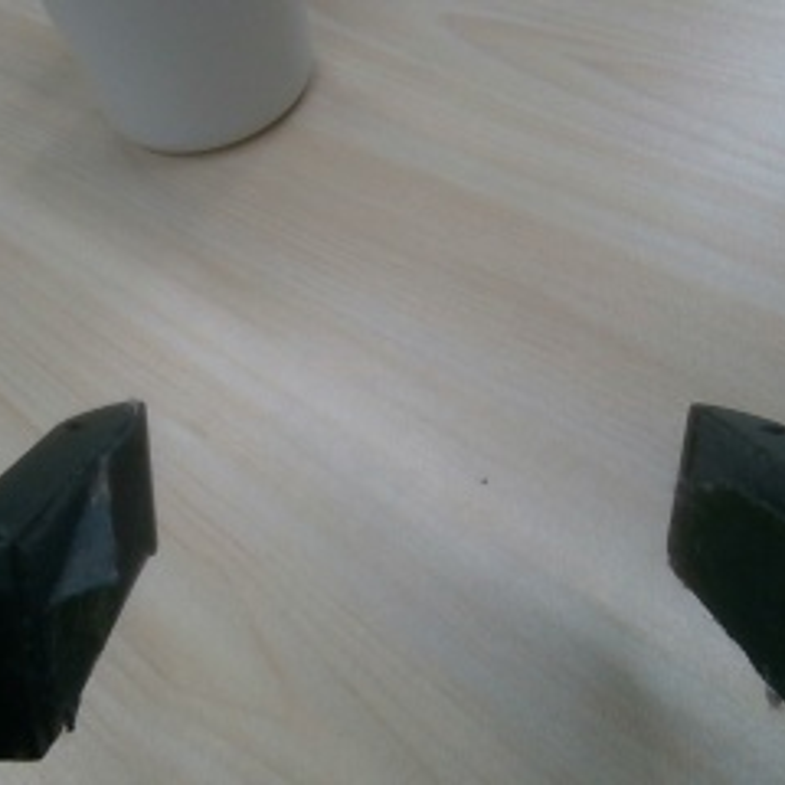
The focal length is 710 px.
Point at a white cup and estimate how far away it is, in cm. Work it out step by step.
Location: (201, 63)
Edges: (93, 76), (309, 76)
Span in pixels = 309 − 93 = 216 px
Actual span ≈ 6.3 cm
Depth = focal length × actual span / span in pixels = 710 × 6.3 / 216 = 20.7 cm
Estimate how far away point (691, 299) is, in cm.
16.2
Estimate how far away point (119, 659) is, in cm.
14.1
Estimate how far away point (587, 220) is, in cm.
17.9
